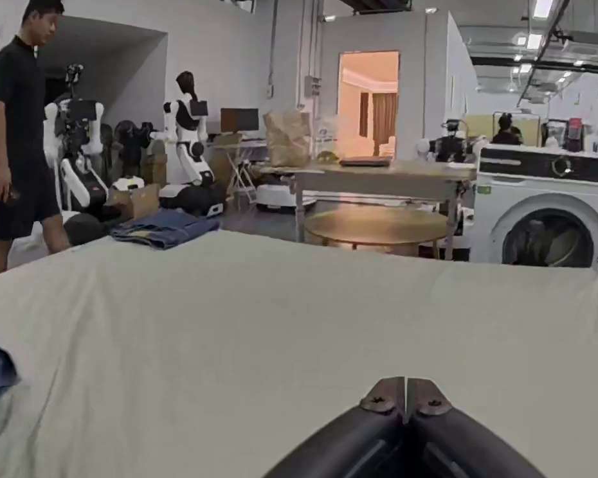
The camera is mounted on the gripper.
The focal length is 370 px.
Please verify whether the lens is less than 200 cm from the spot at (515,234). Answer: Yes.
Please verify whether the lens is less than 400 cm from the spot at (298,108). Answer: No.
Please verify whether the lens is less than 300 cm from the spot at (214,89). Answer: No.
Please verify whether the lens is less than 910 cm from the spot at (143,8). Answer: Yes.
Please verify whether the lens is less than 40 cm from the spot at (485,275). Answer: No.
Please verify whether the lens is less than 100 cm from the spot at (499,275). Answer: Yes.
